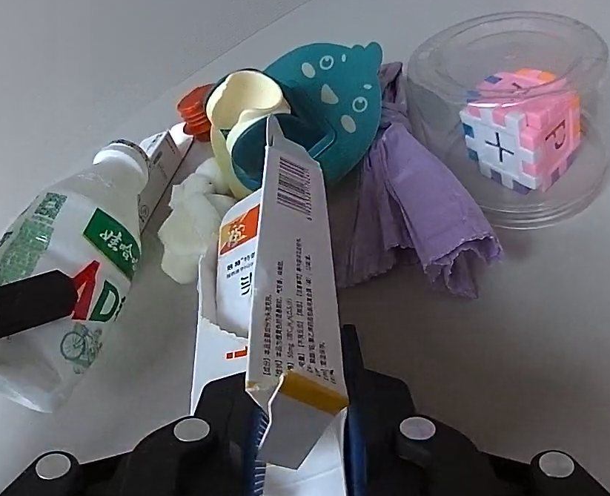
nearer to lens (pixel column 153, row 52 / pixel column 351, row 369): pixel column 351, row 369
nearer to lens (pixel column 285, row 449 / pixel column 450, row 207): pixel column 285, row 449
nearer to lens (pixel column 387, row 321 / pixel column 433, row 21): pixel column 387, row 321
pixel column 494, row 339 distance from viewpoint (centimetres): 14.3
